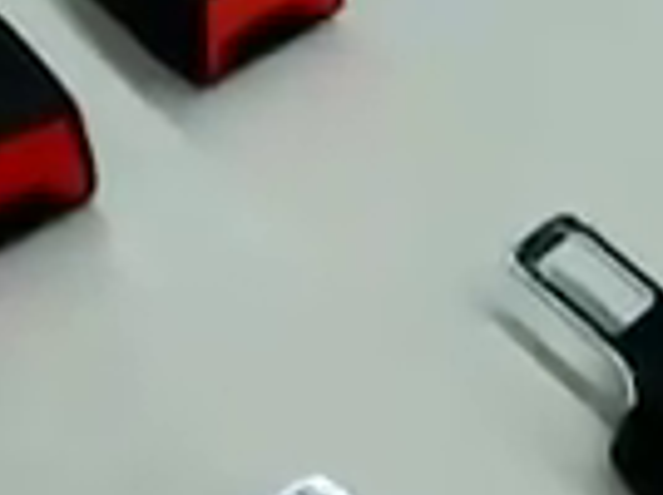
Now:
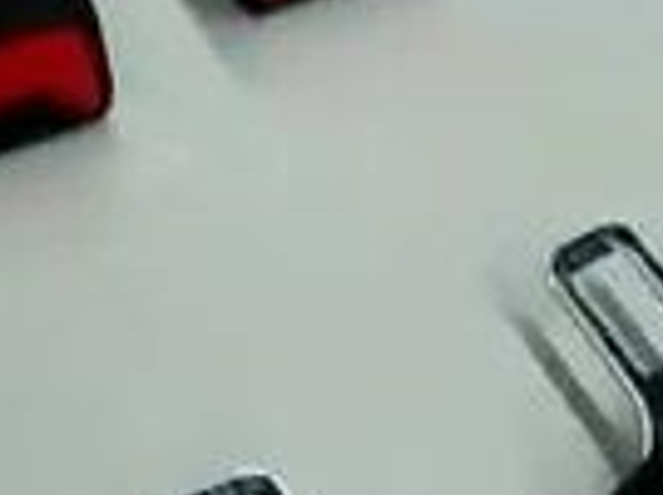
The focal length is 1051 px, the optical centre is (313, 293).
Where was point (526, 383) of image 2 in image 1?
[511, 362]
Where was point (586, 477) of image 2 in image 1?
[580, 428]
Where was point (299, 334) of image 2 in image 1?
[308, 357]
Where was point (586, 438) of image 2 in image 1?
[572, 396]
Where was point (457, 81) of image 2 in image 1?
[389, 117]
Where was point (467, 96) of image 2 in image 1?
[401, 128]
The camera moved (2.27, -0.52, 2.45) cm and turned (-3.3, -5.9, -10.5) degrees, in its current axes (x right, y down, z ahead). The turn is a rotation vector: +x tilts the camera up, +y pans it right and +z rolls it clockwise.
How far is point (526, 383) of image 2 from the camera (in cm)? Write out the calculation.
In image 1: (511, 362)
Lens distortion: small
Corrected for the turn = (511, 362) rotated by (3.3, 5.9, 10.5) degrees = (613, 348)
Parallax in x = 613 - 526 = 87 px
Pixels from centre = 613 - 313 = 300 px
Depth = (focal length * move right - pixels from centre * move ahead) / parallax = (1051 * 2.27 - 300 * 2.45) / 87 = (2385.77 - 735) / 87 = 1650.77 / 87 = 19.0 cm
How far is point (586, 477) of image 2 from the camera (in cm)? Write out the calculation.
In image 1: (580, 428)
Lens distortion: too large to triangulate
Depth by eye ≈ 18.4 cm
